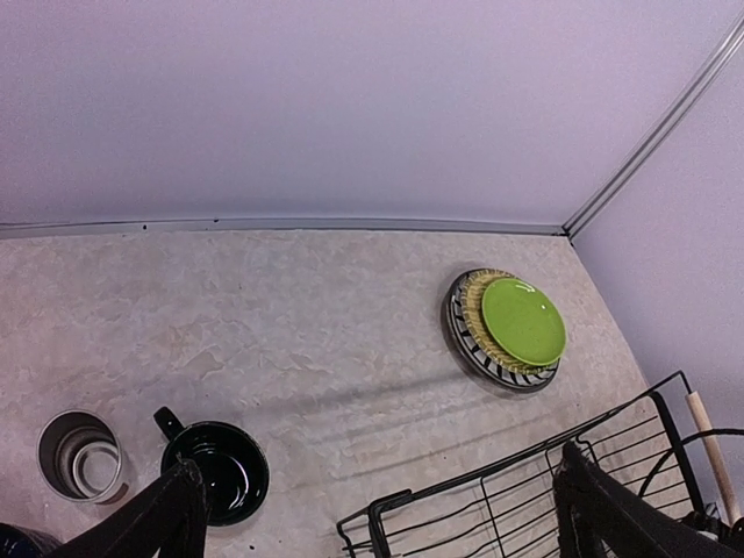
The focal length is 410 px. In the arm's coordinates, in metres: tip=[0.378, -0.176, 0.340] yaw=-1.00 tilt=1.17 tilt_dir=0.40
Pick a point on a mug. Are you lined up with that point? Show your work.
Mug: at (228, 458)
Where the gripper would land if it went straight down: (251, 534)
Error right in the image ≈ -0.032 m
Error up in the image ≈ 0.069 m
Image right, in the arm's axes = (cos(yaw), sin(yaw)) = (cos(-1.00), sin(-1.00)) = (0.540, -0.841)
Image up, in the arm's axes = (-sin(yaw), cos(yaw)) = (0.841, 0.540)
Move = error right × image right + error up × image up = -0.032 × (0.540, -0.841) + 0.069 × (0.841, 0.540) = (0.041, 0.064) m
Goal = tip + move = (0.378, -0.176) + (0.041, 0.064) = (0.419, -0.112) m
Length of the move = √(0.041² + 0.064²) = 0.076 m
Lined up (within 0.02 m)? 0.076 ≥ 0.02, so no
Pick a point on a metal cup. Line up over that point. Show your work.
Metal cup: at (78, 452)
Where the gripper would land if it went straight down: (251, 534)
Error right in the image ≈ -0.183 m
Error up in the image ≈ 0.044 m
Image right, in the arm's axes = (cos(yaw), sin(yaw)) = (cos(-1.00), sin(-1.00)) = (0.540, -0.841)
Image up, in the arm's axes = (-sin(yaw), cos(yaw)) = (0.841, 0.540)
Move = error right × image right + error up × image up = -0.183 × (0.540, -0.841) + 0.044 × (0.841, 0.540) = (-0.062, 0.178) m
Goal = tip + move = (0.378, -0.176) + (-0.062, 0.178) = (0.316, 0.002) m
Length of the move = √((-0.062)² + 0.178²) = 0.188 m
Lined up to begin with (within 0.02 m)? 0.188 ≥ 0.02, so no
